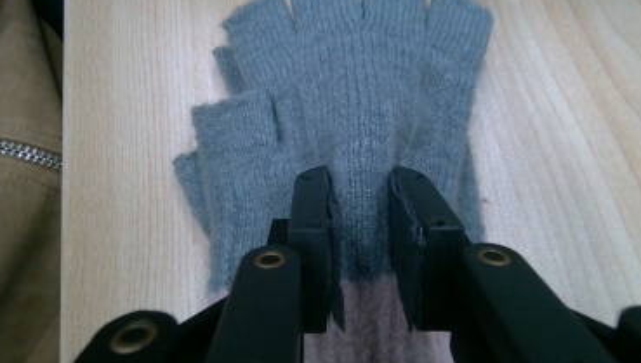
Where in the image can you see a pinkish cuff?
[367,329]

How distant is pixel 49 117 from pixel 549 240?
21.9 cm

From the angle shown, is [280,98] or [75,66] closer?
[280,98]

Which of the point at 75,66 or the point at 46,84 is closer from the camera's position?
the point at 75,66

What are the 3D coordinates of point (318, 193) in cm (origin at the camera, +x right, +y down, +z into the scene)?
(0.0, 0.3, 8.9)

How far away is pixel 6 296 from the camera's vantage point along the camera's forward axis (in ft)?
0.53

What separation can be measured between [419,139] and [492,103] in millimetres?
50

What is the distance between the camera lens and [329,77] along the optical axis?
117 millimetres

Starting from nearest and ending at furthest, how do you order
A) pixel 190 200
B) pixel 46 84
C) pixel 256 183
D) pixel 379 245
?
pixel 379 245, pixel 256 183, pixel 190 200, pixel 46 84

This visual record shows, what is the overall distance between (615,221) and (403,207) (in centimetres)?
10.4

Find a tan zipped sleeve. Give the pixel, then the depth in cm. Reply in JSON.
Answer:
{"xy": [0, 162], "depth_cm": 16.2}

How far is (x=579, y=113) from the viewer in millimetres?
146

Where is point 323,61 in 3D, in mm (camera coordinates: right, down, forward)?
(1, -39, 120)

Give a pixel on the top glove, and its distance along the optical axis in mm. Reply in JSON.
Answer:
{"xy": [358, 94], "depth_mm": 108}

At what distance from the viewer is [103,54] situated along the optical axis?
160mm

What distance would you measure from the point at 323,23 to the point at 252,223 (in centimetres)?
7.1

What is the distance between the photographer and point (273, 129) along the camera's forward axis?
123 millimetres

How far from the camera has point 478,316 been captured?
0.198 ft

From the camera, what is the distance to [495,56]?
152 mm

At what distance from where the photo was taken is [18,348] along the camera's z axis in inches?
6.81
